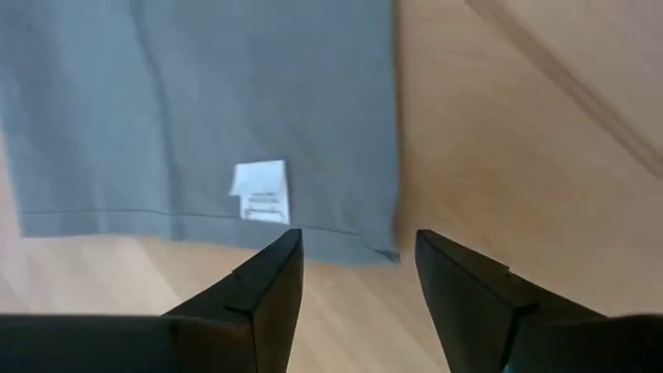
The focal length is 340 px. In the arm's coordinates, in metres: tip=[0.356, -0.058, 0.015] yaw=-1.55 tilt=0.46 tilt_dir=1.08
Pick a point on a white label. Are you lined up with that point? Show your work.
White label: at (261, 192)
Spot straight below the gripper: (380, 235)
Offset right in the picture ~ -0.053 m
Offset up in the picture ~ 0.014 m
Picture right, in the arm's axes = (cos(yaw), sin(yaw)) = (cos(-1.55), sin(-1.55)) = (0.021, -1.000)
Picture up, in the arm's axes = (-sin(yaw), cos(yaw)) = (1.000, 0.021)
Move = offset right * picture right + offset up * picture up = -0.053 * (0.021, -1.000) + 0.014 * (1.000, 0.021) = (0.013, 0.053) m
Target = tip + move = (0.356, -0.058) + (0.013, 0.053) = (0.369, -0.005) m
Length of the move = sqrt(0.013**2 + 0.053**2) = 0.055 m
Lined up (within 0.02 m)? 0.055 >= 0.02, so no
